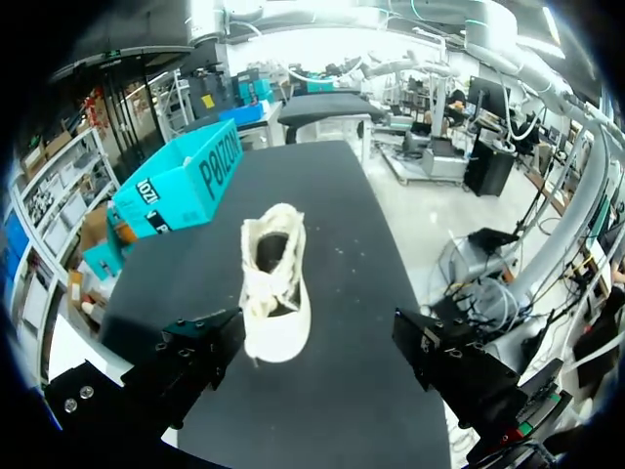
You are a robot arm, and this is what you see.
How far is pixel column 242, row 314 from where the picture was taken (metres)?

0.101

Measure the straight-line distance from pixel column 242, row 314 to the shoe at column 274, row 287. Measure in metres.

0.132

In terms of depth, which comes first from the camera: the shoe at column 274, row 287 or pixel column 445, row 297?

shoe at column 274, row 287

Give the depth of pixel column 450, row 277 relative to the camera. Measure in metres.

0.906

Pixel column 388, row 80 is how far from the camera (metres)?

2.947

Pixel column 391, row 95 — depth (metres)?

3.113

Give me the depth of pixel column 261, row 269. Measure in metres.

0.263

